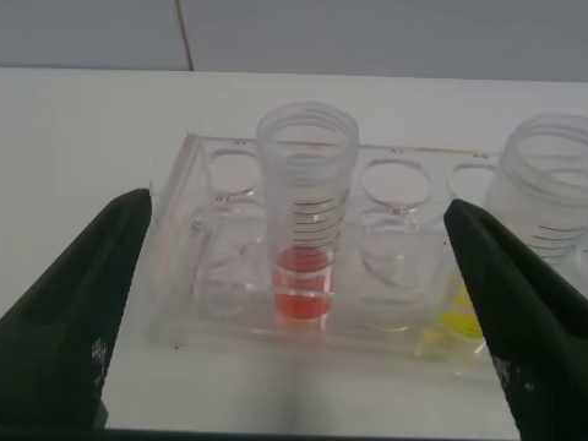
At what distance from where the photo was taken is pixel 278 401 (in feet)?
0.60

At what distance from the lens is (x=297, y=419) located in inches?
7.07

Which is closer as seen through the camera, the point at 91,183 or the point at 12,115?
the point at 91,183

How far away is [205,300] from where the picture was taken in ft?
0.71

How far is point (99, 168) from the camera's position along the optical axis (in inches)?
11.01

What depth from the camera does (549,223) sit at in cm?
12.4

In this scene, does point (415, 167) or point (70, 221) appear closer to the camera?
point (70, 221)

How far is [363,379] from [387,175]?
138 mm

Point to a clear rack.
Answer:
(196,288)

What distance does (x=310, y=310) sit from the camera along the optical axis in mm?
202

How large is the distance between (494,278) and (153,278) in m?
0.18

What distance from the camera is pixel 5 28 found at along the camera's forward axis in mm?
339

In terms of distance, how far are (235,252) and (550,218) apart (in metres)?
0.16

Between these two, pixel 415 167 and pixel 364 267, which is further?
pixel 415 167

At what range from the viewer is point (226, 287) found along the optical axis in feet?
0.72

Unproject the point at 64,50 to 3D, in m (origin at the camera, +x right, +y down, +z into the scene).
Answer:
(-0.212, -0.157, 0.351)

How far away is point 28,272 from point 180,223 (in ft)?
0.31

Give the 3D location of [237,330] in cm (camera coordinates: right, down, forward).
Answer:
(-3.0, 5.7, 20.5)
